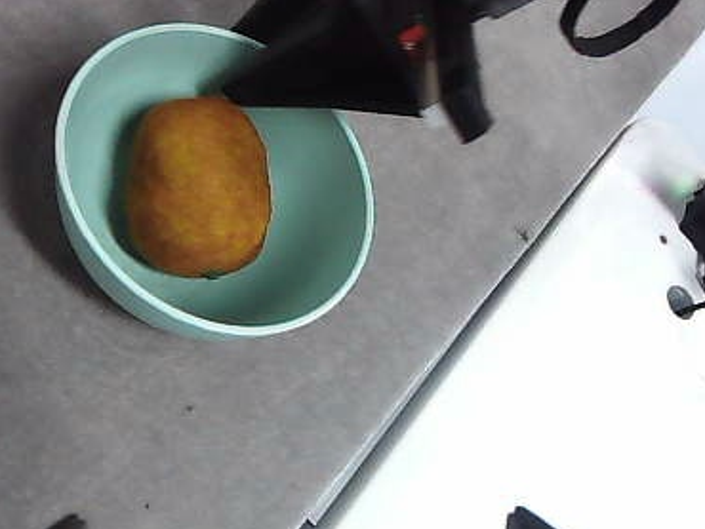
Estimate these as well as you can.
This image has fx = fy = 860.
d(the surface at 357,307, the teal bowl seen at 315,215) (mm) = 52
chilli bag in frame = no
camera proximity the brown fruit vs the surface at 599,465 = brown fruit
